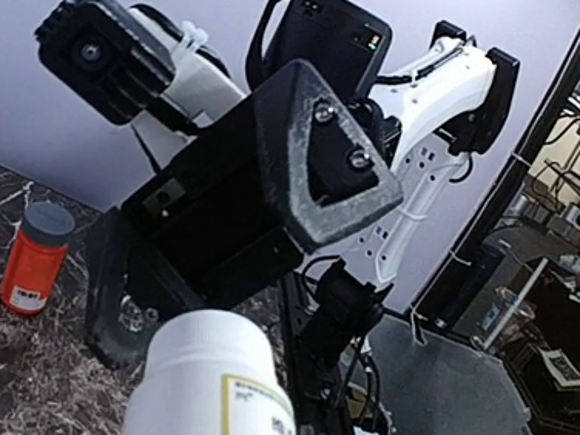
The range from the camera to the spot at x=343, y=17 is 259 mm.
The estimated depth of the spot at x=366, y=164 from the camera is 192 mm.
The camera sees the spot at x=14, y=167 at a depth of 774 mm.
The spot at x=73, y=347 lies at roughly 492 mm from the camera.
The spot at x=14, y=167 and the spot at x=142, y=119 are 670 mm apart.
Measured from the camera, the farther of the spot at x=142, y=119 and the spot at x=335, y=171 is the spot at x=142, y=119.
